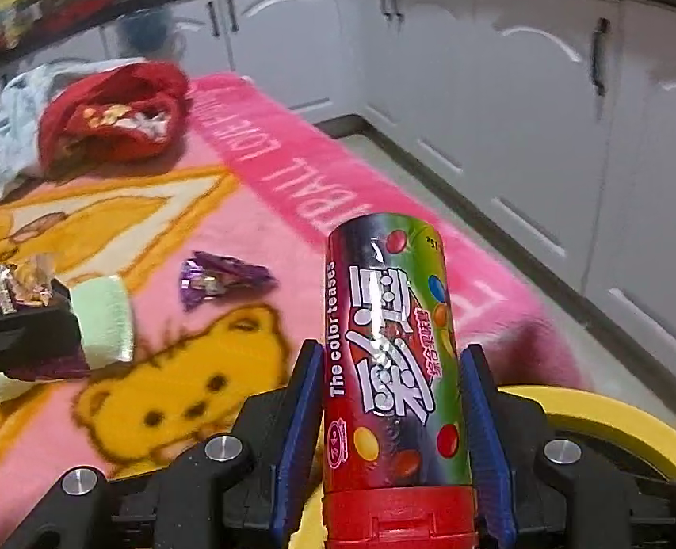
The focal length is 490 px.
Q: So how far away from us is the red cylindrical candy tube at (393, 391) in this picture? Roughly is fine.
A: 0.10 meters, roughly.
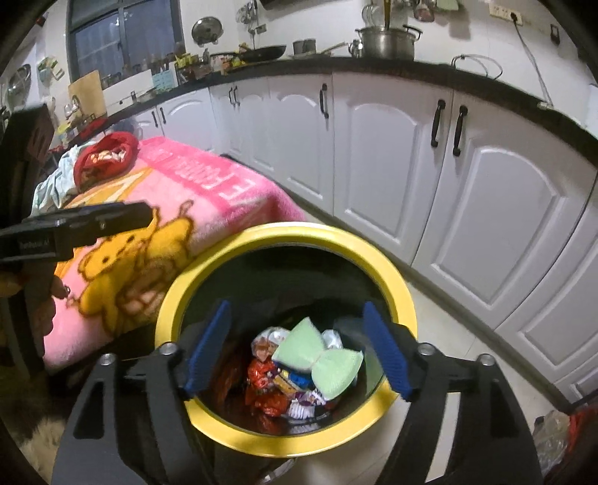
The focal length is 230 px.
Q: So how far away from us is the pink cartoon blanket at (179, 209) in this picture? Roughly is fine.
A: 0.28 meters, roughly.
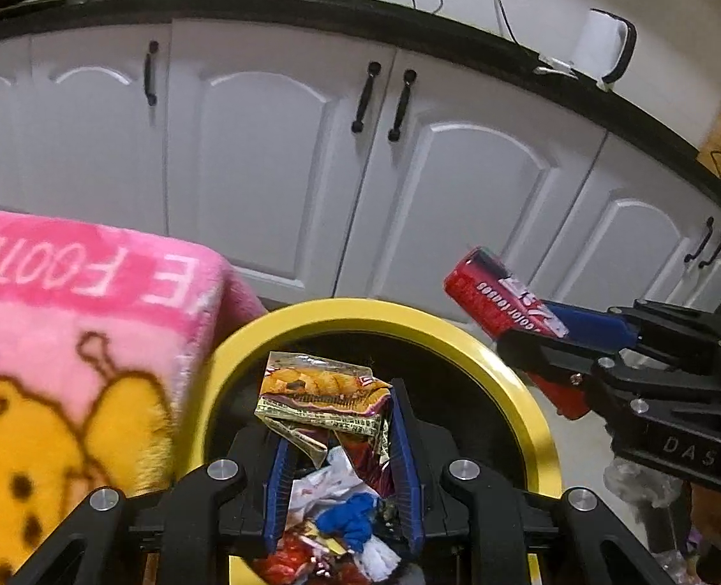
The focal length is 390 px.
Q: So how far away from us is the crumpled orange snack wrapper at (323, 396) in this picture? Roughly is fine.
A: 0.10 meters, roughly.
